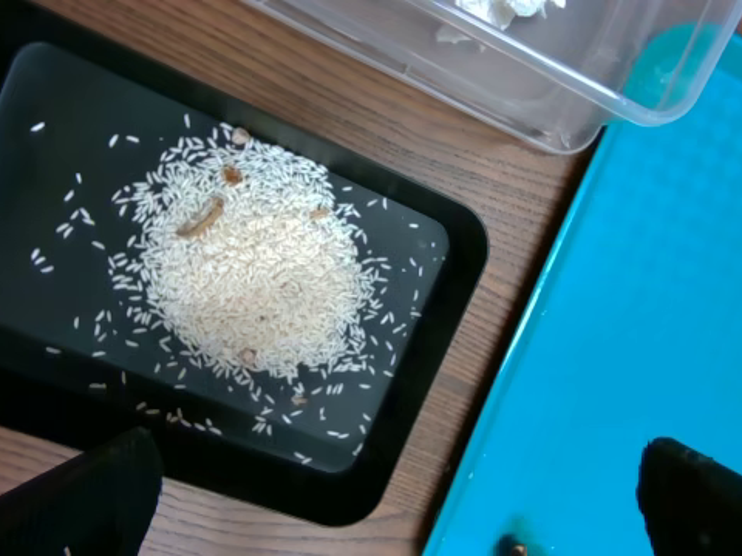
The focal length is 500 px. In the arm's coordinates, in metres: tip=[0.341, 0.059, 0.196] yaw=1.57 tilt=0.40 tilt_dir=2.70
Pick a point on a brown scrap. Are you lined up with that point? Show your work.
Brown scrap: pixel (195, 226)
Where the gripper would land: (339, 305)
Gap right in the image ≈ -0.077 m
Gap up in the image ≈ 0.045 m
Image right, in the arm's axes = (cos(yaw), sin(yaw)) = (cos(1.57), sin(1.57)) = (0.001, 1.000)
Image up, in the arm's axes = (-sin(yaw), cos(yaw)) = (-1.000, 0.001)
Move = gap right × image right + gap up × image up = -0.077 × (0.001, 1.000) + 0.045 × (-1.000, 0.001) = (-0.045, -0.077) m
New position = tip + move = (0.341, 0.059) + (-0.045, -0.077) = (0.296, -0.018) m
Length of the move = √((-0.045)² + (-0.077)²) = 0.089 m
Lined up (within 0.02 m)? 0.089 ≥ 0.02, so no
